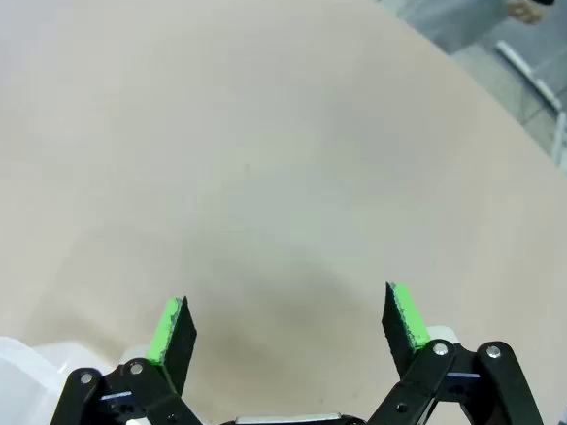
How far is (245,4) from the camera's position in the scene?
0.265 metres

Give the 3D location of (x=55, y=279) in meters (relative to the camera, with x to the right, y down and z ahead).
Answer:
(-0.167, 0.049, 0.218)

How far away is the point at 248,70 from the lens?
258mm

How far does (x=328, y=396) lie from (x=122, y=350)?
15.5 cm

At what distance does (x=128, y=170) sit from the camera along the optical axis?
236 millimetres

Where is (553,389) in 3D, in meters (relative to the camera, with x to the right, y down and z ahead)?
(0.303, 0.194, 0.271)

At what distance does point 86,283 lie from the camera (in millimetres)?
222

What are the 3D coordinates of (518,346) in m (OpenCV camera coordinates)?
(0.227, 0.127, 0.267)

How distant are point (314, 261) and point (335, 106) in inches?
4.72

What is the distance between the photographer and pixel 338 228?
25.3 centimetres

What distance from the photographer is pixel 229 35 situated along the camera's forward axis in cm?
25.9

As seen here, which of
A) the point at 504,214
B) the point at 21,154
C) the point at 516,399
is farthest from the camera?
the point at 504,214

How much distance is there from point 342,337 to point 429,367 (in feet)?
0.537

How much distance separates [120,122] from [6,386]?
0.240 metres

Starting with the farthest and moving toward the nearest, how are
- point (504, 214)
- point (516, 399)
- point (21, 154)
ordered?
point (504, 214) → point (21, 154) → point (516, 399)

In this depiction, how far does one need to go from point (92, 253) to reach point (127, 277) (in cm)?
3.1

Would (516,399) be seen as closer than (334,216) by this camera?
Yes

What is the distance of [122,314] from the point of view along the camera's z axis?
8.81 inches

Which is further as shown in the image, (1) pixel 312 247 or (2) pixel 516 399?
(1) pixel 312 247

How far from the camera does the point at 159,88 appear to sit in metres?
0.246

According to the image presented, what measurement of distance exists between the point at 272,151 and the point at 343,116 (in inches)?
2.49

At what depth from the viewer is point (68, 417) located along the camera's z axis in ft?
0.234

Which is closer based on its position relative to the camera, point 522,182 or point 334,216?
point 334,216
